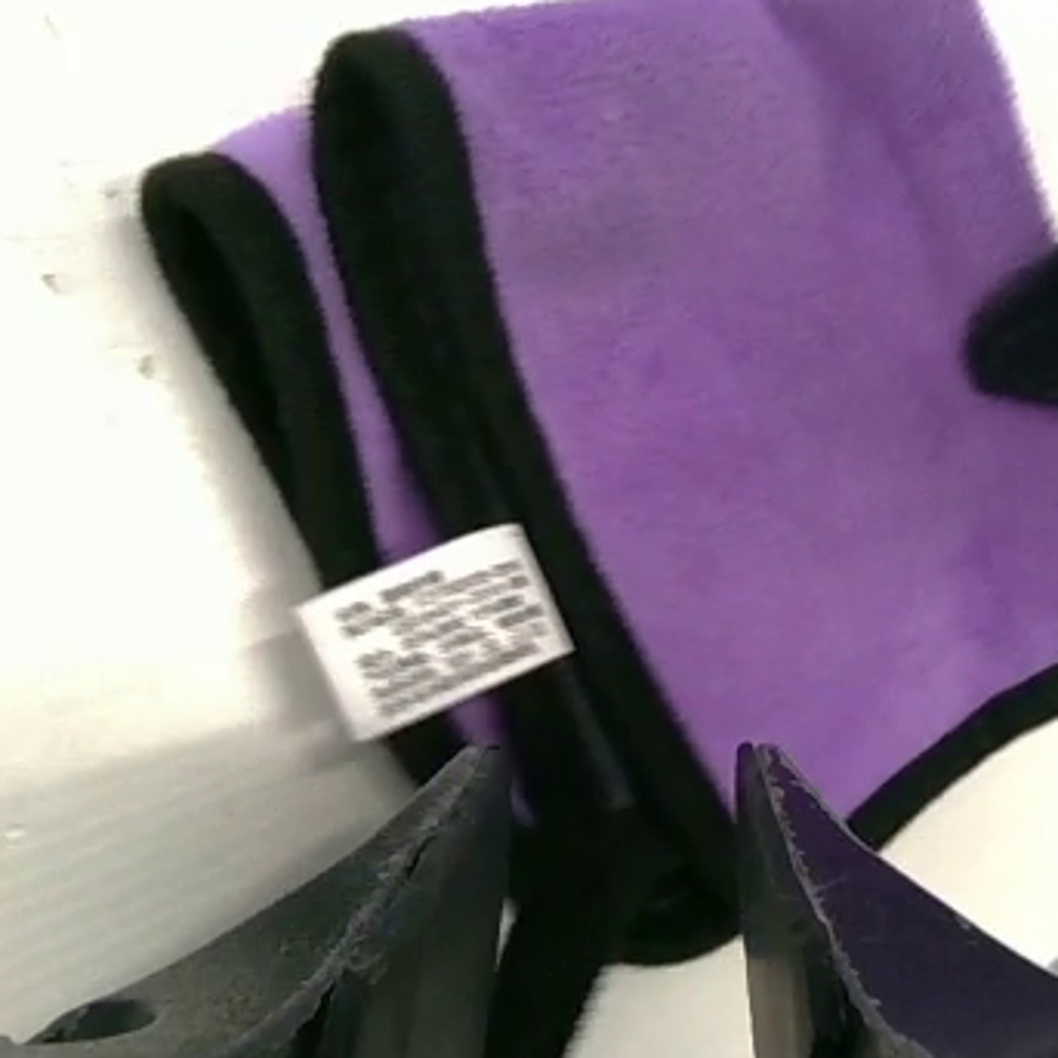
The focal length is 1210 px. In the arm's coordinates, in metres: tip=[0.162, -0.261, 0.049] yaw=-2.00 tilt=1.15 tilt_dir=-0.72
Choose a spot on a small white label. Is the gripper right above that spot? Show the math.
Small white label: pixel (430, 633)
Going straight down, the gripper lands at: (474, 787)
Gap right in the image ≈ -0.016 m
Gap up in the image ≈ 0.020 m
Image right, in the arm's axes = (cos(yaw), sin(yaw)) = (cos(-2.00), sin(-2.00)) = (-0.416, -0.909)
Image up, in the arm's axes = (-sin(yaw), cos(yaw)) = (0.909, -0.416)
Move = gap right × image right + gap up × image up = -0.016 × (-0.416, -0.909) + 0.020 × (0.909, -0.416) = (0.025, 0.006) m
New position = tip + move = (0.162, -0.261) + (0.025, 0.006) = (0.187, -0.255) m
Distance to move = √(0.025² + 0.006²) = 0.026 m
Lined up (within 0.02 m)? 0.026 ≥ 0.02, so no
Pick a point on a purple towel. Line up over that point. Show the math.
Purple towel: pixel (667, 242)
Going straight down, the gripper lands at: (474, 787)
Gap right in the image ≈ 0.019 m
Gap up in the image ≈ 0.088 m
Image right, in the arm's axes = (cos(yaw), sin(yaw)) = (cos(-2.00), sin(-2.00)) = (-0.416, -0.909)
Image up, in the arm's axes = (-sin(yaw), cos(yaw)) = (0.909, -0.416)
Move = gap right × image right + gap up × image up = 0.019 × (-0.416, -0.909) + 0.088 × (0.909, -0.416) = (0.072, -0.054) m
New position = tip + move = (0.162, -0.261) + (0.072, -0.054) = (0.234, -0.315) m
Distance to move = √(0.072² + (-0.054)²) = 0.090 m
Lined up already (within 0.02 m)? 0.090 ≥ 0.02, so no
